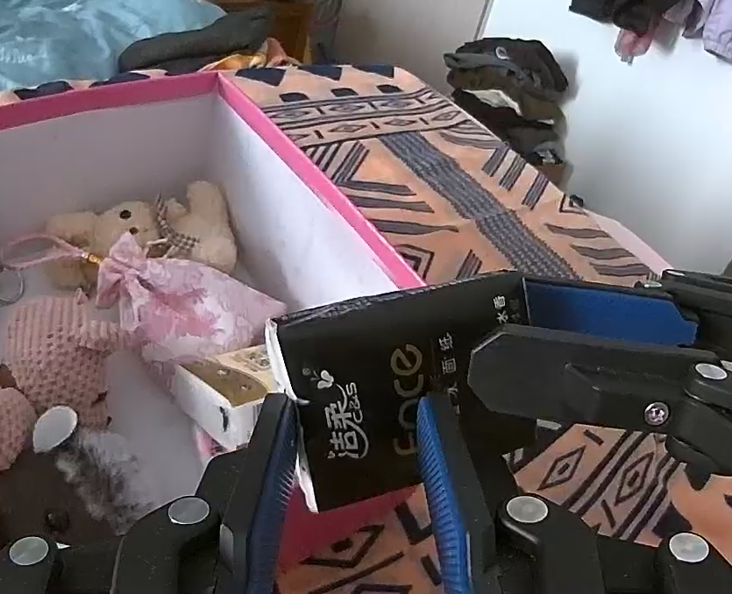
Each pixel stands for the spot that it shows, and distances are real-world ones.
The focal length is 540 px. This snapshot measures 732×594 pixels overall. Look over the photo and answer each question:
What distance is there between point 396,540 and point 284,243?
6.15 inches

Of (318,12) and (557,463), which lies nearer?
(557,463)

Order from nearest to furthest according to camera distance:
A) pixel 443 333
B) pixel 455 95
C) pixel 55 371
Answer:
pixel 443 333 → pixel 55 371 → pixel 455 95

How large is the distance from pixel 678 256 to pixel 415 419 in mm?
1568

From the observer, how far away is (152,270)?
9.82 inches

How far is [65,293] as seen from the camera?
26.3cm

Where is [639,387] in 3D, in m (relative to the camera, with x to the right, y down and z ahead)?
(0.054, 0.018, 0.096)

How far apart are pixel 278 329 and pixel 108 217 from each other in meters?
0.208

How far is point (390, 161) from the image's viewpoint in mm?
466

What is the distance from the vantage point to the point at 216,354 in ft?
0.780

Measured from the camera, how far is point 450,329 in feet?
0.407

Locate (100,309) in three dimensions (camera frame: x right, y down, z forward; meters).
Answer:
(-0.133, 0.008, 0.248)

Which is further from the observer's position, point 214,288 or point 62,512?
point 214,288

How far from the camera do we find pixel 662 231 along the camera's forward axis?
55.88 inches

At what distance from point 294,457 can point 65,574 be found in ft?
0.186

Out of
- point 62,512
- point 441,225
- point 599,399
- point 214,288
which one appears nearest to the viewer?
point 599,399

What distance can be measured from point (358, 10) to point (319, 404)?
2.491 m

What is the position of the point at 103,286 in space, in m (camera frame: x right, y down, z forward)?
(-0.127, -0.004, 0.240)

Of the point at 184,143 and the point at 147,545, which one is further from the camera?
the point at 184,143

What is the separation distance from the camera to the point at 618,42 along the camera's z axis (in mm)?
1323

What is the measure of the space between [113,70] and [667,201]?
1.438 m

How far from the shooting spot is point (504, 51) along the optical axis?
1470 millimetres

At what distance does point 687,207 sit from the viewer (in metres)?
1.327
